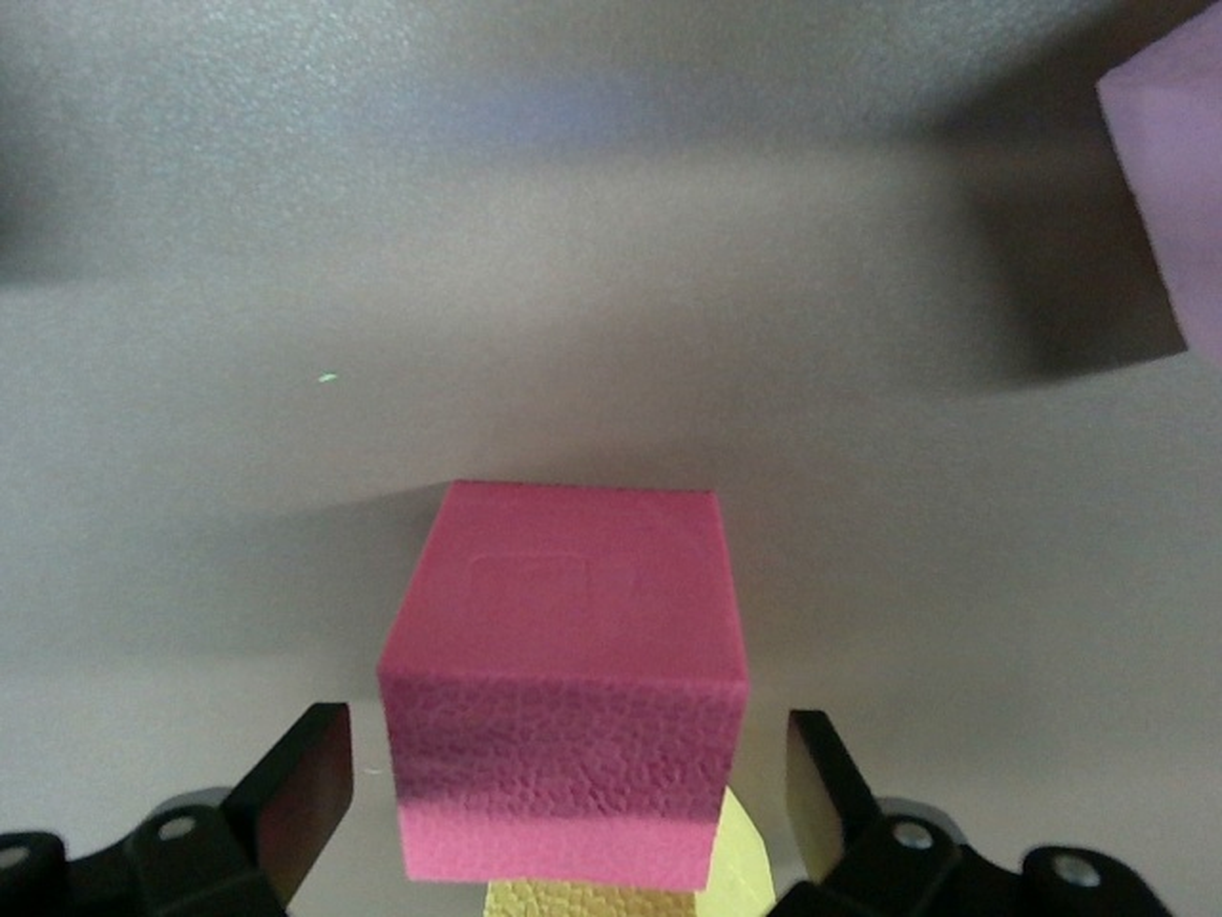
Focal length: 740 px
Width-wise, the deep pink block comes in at six centimetres.
